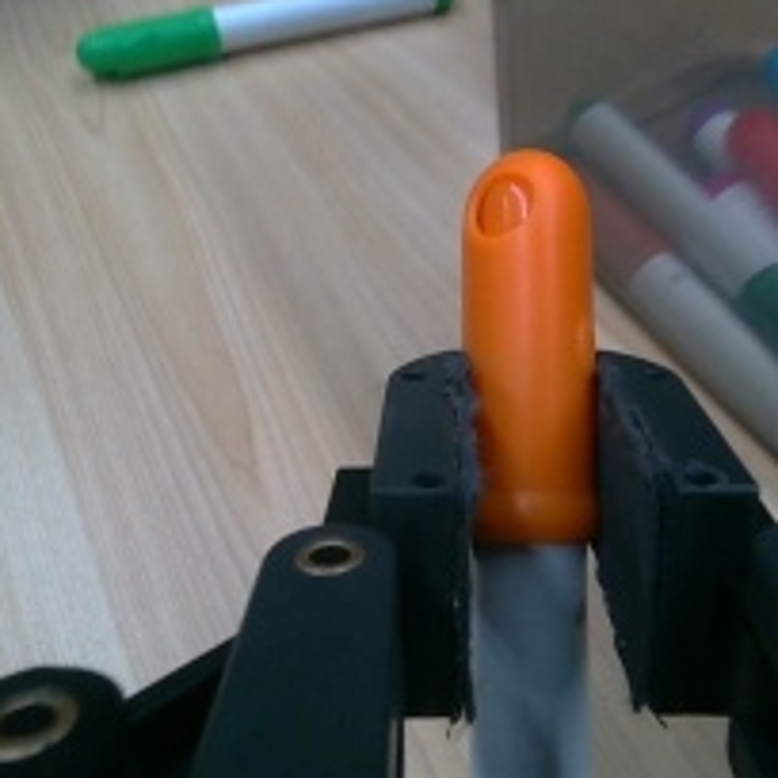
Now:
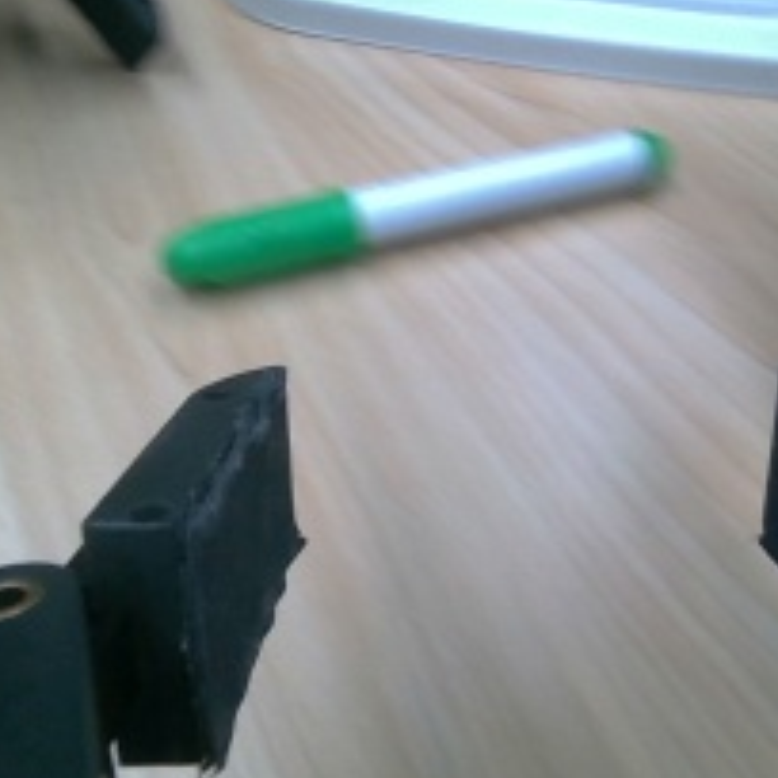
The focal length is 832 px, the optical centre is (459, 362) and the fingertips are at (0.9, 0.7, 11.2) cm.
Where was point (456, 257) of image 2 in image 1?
[294, 57]
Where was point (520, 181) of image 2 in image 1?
[343, 2]
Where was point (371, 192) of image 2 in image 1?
[231, 8]
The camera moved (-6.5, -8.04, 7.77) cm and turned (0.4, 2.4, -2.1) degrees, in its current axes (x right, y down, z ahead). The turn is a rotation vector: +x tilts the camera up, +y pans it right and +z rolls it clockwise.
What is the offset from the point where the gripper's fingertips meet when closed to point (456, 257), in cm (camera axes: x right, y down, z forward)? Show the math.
Same point in image 1: (294, 57)
Lens distortion: small
Without the rotation = (294, 57) rotated by (-0.4, -2.4, 2.1) degrees = (269, 54)
Disparity in y = 54 - 257 = -203 px
Pixels from centre = 54 - 362 = -308 px
Depth = (focal length * move down - pixels from centre * move ahead) / disparity = (832 * (-8.04) - (-308) * 7.77) / (-203) = (-6689.28 - (-2393.16)) / (-203) = -4296.12 / (-203) = 21.2 cm
Right of the camera = (x - centre x) * depth / focal length = (456 - 459) * 21.2 / 832 = -0.1 cm
Down from the camera = (y - centre y) * depth / focal length = (257 - 362) * 21.2 / 832 = -2.7 cm
From the fingertips = (right, down, depth) - fingertips = (-0.1, -2.7, 21.2) - (0.9, 0.7, 11.2) = (-1.0, -3.4, 10.0) cm
Between the fingers? no
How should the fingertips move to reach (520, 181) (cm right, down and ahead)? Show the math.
Same point in image 1: (343, 2)
Lens distortion: small
Without the rotation = (343, 2) rotated by (-0.4, -2.4, 2.1) degrees = (321, 2)
Disparity in x = 321 - 520 = -199 px
Pixels from centre = 321 - 459 = -138 px
Depth = (focal length * move right - pixels from centre * move ahead) / disparity = (832 * (-6.5) - (-138) * 7.77) / (-199) = (-5408 - (-1072.26)) / (-199) = -4335.74 / (-199) = 21.8 cm
Right of the camera = (x - centre x) * depth / focal length = (520 - 459) * 21.8 / 832 = 1.6 cm
Down from the camera = (y - centre y) * depth / focal length = (181 - 362) * 21.8 / 832 = -4.7 cm
From the fingertips = (right, down, depth) - fingertips = (1.6, -4.7, 21.8) - (0.9, 0.7, 11.2) = (0.7, -5.4, 10.6) cm
Between the fingers? no
